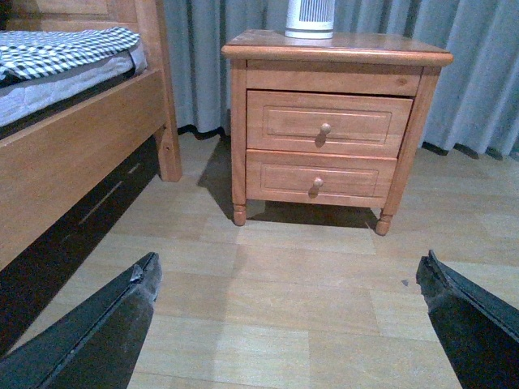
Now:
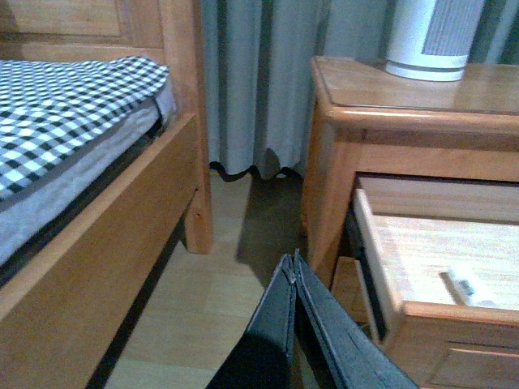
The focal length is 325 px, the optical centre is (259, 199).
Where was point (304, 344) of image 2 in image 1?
on the gripper
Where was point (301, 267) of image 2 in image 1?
on the gripper
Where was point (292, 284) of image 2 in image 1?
on the gripper
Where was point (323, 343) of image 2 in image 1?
on the gripper
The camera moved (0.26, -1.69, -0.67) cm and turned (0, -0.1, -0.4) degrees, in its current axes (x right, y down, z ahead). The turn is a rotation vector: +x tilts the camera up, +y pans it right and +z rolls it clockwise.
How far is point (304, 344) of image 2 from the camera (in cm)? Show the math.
Match in image 1: it moves with the camera, so can't triangulate
Depth by eye ≈ 8.1 cm
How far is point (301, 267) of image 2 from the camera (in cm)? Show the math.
Match in image 1: it moves with the camera, so can't triangulate
Depth by eye ≈ 9.2 cm
